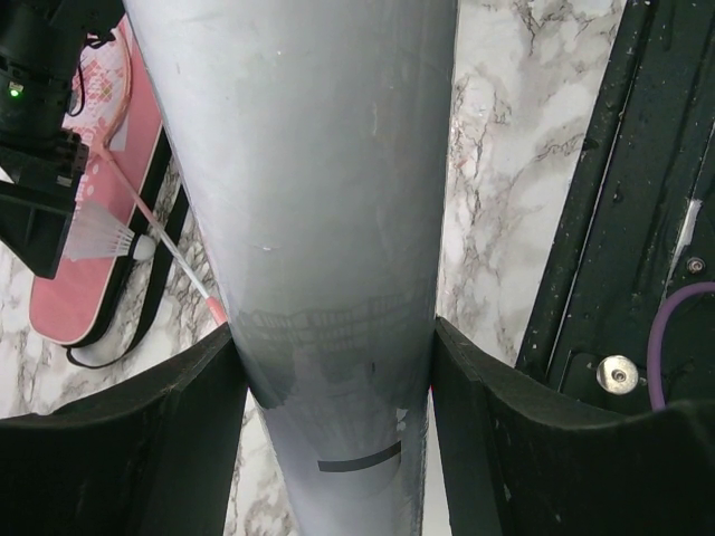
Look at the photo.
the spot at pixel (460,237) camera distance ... 0.380 meters
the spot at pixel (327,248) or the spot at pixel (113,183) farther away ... The spot at pixel (113,183)
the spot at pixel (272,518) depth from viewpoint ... 0.421 meters
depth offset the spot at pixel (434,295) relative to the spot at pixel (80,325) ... -0.356 meters
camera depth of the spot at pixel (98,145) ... 0.482 meters
